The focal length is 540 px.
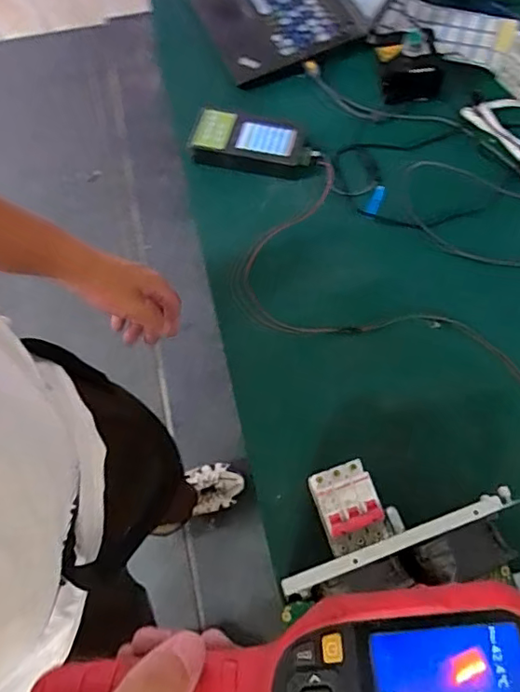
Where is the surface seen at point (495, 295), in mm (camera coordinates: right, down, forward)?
(285, -61, 626)

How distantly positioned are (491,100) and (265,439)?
59.6 cm

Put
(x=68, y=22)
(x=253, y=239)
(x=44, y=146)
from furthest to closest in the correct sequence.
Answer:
(x=68, y=22), (x=44, y=146), (x=253, y=239)

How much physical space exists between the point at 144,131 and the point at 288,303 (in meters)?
1.310

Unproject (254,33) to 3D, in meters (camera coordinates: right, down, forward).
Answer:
(-0.007, -0.498, 0.820)

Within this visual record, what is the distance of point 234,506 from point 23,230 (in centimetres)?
99.1

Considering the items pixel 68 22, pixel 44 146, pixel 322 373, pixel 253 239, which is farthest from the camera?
pixel 68 22

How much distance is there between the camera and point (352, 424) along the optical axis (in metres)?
0.602

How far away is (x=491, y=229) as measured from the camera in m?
0.678

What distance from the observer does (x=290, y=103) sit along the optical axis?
75.4 centimetres

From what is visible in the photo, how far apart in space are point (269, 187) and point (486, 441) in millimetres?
421

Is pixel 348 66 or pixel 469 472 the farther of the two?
pixel 348 66

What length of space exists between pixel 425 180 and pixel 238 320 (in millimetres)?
311

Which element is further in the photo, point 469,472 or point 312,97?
point 312,97

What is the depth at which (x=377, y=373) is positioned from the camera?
2.005ft

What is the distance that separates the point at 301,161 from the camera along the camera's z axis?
733 millimetres

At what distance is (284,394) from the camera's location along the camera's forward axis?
620 millimetres

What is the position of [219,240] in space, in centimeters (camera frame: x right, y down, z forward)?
(-5.0, -13.7, 68.8)

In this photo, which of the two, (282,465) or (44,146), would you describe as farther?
(44,146)

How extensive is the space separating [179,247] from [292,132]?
100.7 centimetres

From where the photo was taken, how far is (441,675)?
220mm

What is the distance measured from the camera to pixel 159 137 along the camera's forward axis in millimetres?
1694

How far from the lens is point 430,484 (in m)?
0.570
